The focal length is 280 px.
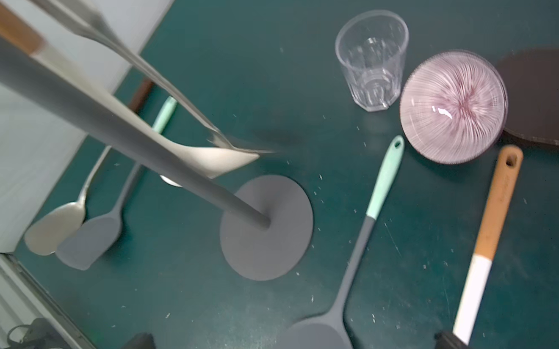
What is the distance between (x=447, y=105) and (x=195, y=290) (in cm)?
40.5

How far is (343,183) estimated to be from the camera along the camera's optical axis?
387 mm

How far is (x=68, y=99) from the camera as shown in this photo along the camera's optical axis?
0.542 ft

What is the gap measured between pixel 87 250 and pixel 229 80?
1.192 ft

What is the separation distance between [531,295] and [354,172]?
0.221 metres

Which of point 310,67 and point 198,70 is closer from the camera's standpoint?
point 310,67

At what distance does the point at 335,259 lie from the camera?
352mm

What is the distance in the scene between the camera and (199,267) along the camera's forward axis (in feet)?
1.365

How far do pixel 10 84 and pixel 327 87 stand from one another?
385 millimetres

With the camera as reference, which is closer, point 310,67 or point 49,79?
point 49,79

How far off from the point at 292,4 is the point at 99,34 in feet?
1.519

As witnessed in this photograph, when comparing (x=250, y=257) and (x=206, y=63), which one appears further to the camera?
(x=206, y=63)

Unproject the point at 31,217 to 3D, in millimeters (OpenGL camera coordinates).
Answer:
(-519, -85, -616)

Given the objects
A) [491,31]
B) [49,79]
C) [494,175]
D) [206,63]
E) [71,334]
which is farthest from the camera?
[206,63]

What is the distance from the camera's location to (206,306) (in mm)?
389

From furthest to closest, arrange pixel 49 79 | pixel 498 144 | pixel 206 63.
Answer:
pixel 206 63 > pixel 498 144 > pixel 49 79

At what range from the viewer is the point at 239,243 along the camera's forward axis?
1.335 ft

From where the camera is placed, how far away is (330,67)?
472 millimetres

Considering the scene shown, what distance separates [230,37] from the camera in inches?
23.22

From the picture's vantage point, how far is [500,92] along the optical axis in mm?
312

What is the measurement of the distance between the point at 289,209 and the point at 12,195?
22.48 inches

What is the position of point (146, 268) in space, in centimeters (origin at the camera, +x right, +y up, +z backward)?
(-20.7, -13.8, -45.0)

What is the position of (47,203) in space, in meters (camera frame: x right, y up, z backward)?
(-0.475, -0.057, -0.601)
